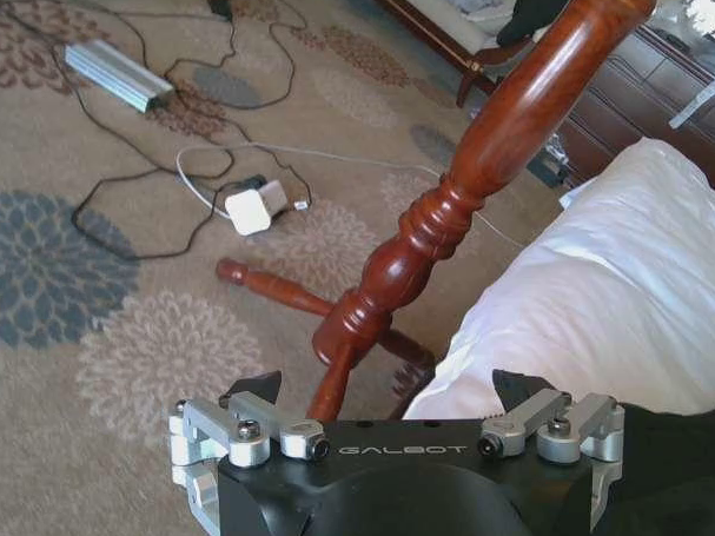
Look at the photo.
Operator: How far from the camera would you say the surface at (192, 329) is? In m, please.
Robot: The surface at (192, 329) appears at a camera distance of 0.931 metres.
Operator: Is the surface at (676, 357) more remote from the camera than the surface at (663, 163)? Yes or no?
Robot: No
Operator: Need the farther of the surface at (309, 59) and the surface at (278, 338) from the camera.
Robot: From the camera's viewpoint, the farther of the surface at (309, 59) and the surface at (278, 338) is the surface at (309, 59).
